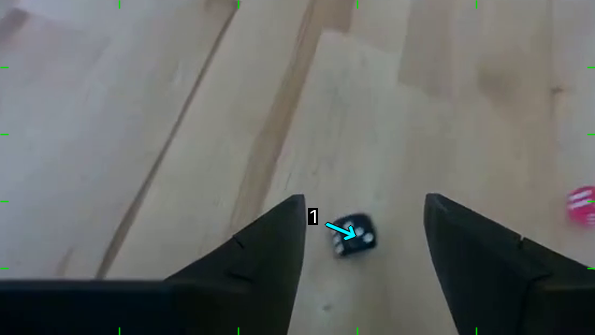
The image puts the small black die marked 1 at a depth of 13 cm.
